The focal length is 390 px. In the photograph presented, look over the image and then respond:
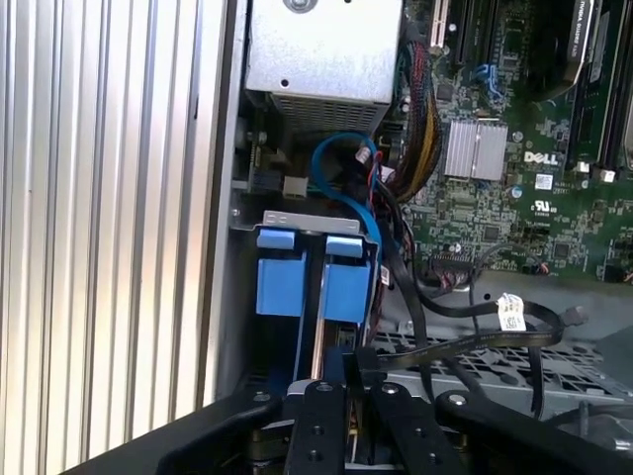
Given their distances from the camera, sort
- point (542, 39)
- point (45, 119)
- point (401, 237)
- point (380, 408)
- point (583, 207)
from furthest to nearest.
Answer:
point (45, 119), point (583, 207), point (542, 39), point (401, 237), point (380, 408)

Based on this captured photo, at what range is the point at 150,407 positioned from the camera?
361 millimetres

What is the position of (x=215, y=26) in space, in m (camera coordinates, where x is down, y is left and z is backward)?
(-0.181, 0.086, -0.326)

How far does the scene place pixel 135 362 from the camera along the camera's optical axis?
357 millimetres

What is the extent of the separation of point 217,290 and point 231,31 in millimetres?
109

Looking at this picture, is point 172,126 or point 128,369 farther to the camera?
point 128,369

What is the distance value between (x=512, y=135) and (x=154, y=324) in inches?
13.46

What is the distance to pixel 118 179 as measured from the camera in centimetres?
33.8

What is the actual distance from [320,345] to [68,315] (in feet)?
0.922

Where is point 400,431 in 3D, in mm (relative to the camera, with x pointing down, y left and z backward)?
(44, -19, -91)

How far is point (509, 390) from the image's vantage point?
242 millimetres

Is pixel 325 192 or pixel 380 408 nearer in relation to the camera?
pixel 380 408

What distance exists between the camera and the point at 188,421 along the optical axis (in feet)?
0.321

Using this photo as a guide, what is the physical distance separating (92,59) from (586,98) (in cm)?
39.7

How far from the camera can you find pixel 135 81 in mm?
329

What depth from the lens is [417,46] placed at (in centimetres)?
23.0

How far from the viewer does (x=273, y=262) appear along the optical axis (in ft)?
0.595

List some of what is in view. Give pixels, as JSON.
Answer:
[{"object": "white tag", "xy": [511, 312]}]
